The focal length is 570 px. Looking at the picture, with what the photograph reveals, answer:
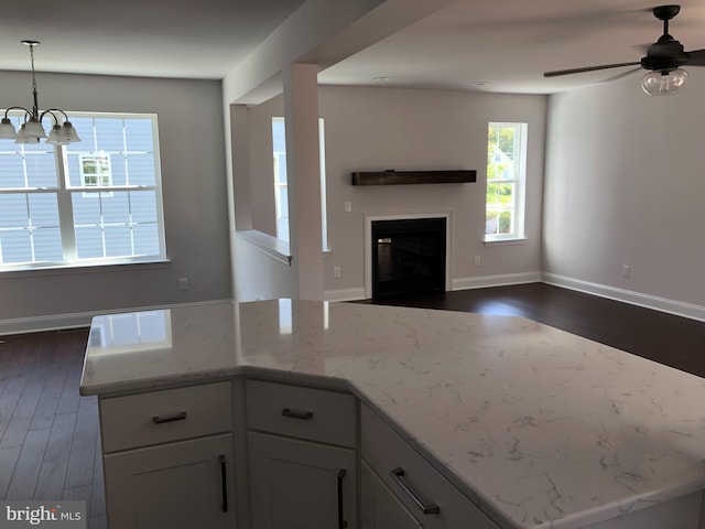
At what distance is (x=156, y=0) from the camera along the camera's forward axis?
316cm

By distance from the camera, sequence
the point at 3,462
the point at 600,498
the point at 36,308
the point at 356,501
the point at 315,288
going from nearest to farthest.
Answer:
the point at 600,498 < the point at 356,501 < the point at 3,462 < the point at 315,288 < the point at 36,308

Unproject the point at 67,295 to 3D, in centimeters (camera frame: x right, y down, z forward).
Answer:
(-276, 30, 550)

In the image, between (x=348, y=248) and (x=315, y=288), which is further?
(x=348, y=248)

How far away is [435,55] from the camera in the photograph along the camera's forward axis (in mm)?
4535

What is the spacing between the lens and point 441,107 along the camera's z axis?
654 cm

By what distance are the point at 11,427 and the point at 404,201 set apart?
14.6 feet

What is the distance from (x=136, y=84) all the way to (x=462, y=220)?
389 cm

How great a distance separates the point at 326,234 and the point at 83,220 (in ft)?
8.02

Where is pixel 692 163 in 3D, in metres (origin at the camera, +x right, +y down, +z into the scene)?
(3.21, -0.95, 5.34)

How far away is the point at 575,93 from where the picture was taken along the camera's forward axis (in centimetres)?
662

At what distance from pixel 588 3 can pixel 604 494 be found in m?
3.07

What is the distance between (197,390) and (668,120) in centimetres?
552

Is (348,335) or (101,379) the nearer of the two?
(101,379)

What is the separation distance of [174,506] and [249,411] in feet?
1.16

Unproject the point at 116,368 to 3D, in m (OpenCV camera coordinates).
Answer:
(-0.70, 0.31, 1.67)

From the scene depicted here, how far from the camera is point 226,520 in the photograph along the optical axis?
1732 mm

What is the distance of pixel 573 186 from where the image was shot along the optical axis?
267 inches

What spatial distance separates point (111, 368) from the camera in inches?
65.8

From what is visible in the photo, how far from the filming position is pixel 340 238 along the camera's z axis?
6.27 metres

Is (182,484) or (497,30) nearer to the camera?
(182,484)

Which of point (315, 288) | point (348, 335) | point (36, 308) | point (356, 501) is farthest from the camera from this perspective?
point (36, 308)

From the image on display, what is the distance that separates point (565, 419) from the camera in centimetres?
126
